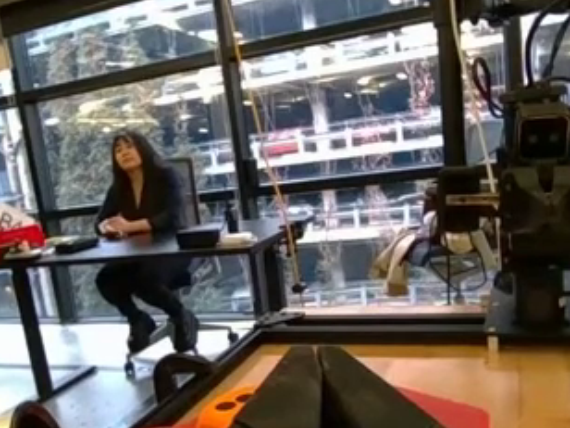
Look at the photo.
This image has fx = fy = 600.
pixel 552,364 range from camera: 541 mm
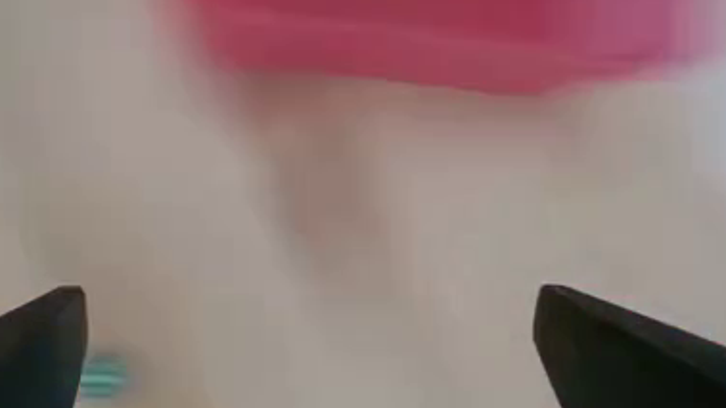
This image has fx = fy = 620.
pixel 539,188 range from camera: 286 mm
